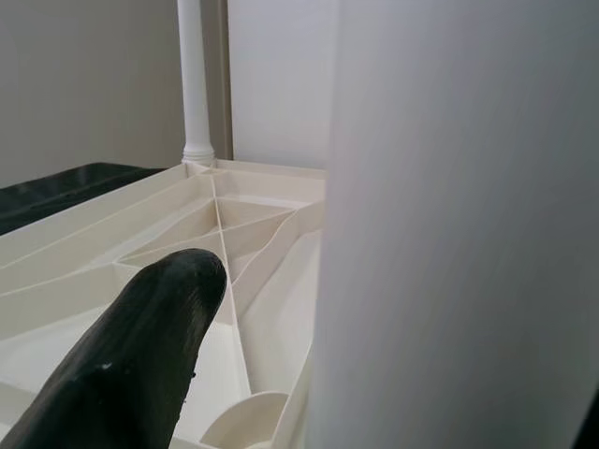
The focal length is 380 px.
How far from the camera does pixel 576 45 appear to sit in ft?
0.230

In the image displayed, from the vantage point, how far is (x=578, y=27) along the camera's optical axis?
7.0cm

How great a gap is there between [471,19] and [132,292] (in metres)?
0.088

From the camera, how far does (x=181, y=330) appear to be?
2.77 inches

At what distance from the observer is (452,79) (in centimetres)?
8.2

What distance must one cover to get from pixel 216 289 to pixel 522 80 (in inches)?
3.11

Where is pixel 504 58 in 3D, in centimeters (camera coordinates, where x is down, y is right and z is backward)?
(-3.2, 4.2, -7.5)

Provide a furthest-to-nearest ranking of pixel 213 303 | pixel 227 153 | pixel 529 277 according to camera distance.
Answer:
pixel 227 153, pixel 213 303, pixel 529 277

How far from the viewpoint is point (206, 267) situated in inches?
3.43

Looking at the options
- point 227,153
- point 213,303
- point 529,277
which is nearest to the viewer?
point 529,277

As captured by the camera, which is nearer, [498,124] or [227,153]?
[498,124]

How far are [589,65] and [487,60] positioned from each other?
0.057 feet

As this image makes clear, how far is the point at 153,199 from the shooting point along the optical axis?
0.463 meters

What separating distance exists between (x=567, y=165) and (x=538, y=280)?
2.9cm

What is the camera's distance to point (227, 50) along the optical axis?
0.623m

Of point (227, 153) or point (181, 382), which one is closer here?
point (181, 382)

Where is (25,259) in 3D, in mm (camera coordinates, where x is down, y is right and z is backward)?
(30, -213, -297)

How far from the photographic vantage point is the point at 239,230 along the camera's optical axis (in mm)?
372

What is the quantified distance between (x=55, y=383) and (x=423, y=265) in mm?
64

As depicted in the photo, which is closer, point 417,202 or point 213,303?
point 417,202

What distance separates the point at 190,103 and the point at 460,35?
58.9 centimetres

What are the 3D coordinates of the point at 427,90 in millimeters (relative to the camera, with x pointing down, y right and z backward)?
(-30, 30, -87)

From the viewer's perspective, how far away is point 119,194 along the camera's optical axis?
1.535 ft
